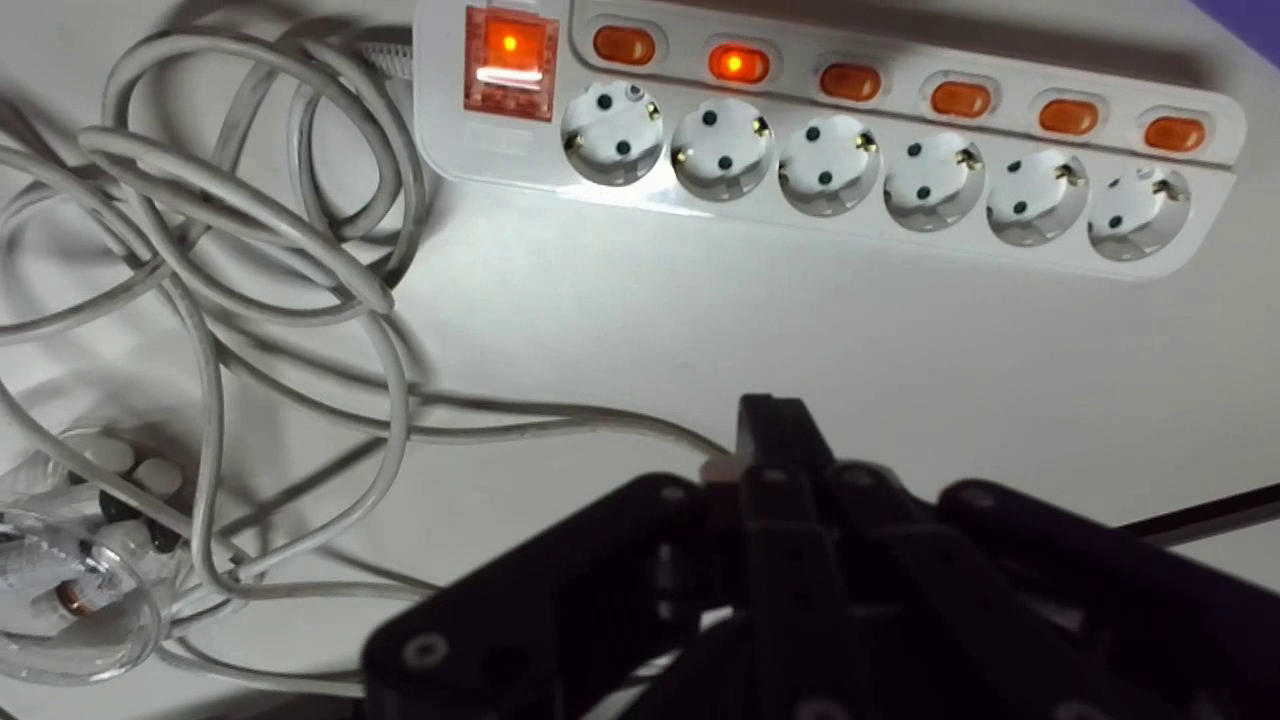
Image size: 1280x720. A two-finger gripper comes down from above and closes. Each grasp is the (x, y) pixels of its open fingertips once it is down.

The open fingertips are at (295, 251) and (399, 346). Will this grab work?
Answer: Yes

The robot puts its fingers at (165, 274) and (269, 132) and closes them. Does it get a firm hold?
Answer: Yes

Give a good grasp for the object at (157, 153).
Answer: [[168, 277], [275, 136]]

